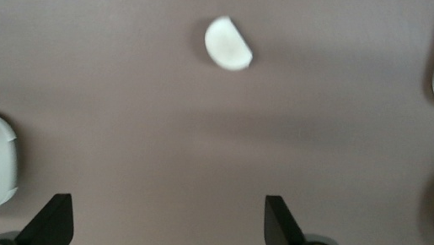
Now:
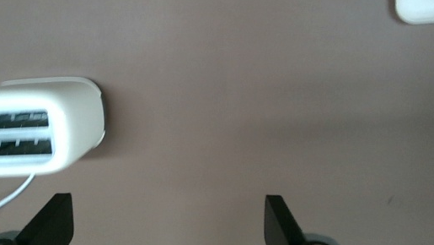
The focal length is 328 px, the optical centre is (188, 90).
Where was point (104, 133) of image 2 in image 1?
[12, 190]
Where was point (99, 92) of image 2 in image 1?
[11, 136]
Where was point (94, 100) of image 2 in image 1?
out of view
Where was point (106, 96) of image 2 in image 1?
[23, 140]
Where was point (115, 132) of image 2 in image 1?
[32, 186]
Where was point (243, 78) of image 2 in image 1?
[214, 144]
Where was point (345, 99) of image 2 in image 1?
[343, 189]
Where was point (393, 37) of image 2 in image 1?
[419, 121]
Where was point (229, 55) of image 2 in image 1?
[201, 111]
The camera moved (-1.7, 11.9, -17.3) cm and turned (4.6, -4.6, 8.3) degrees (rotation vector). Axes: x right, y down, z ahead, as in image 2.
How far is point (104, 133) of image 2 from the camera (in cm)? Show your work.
Match in image 1: (12, 190)
Lens distortion: small
Without the rotation = (12, 190) rotated by (-4.6, 4.6, -8.3) degrees = (58, 238)
Disparity in y = 238 − 133 = 105 px
Pixels from centre = 238 − 90 = 148 px
Depth = (focal length × move down − pixels from centre × move ahead) / disparity = (328 × 11.9 − 148 × (-17.3)) / 105 = (3903.2 − (-2560.4)) / 105 = 6463.6 / 105 = 61.6 cm
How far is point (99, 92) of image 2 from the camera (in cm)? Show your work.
Match in image 1: (11, 136)
Lens distortion: small
Without the rotation = (11, 136) rotated by (-4.6, 4.6, -8.3) degrees = (51, 184)
Disparity in y = 184 − 92 = 92 px
Pixels from centre = 184 − 90 = 94 px
Depth = (focal length × move down − pixels from centre × move ahead) / disparity = (328 × 11.9 − 94 × (-17.3)) / 92 = (3903.2 − (-1626.2)) / 92 = 5529.4 / 92 = 60.1 cm
